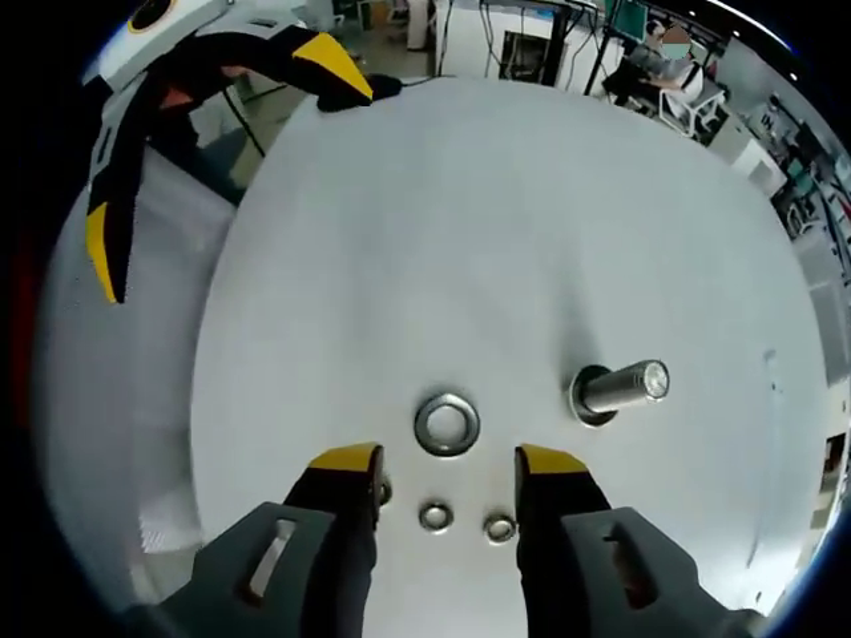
Prompt: Mirror the photo across its vertical centre line. From the upright bolt at (622, 388), which way is the large washer at (448, 423) now, left or right?
Response: right

Prompt: Poking the large washer at (448, 423) so it drifts away from the upright bolt at (622, 388): left or right side, as the camera sees it?
Response: right

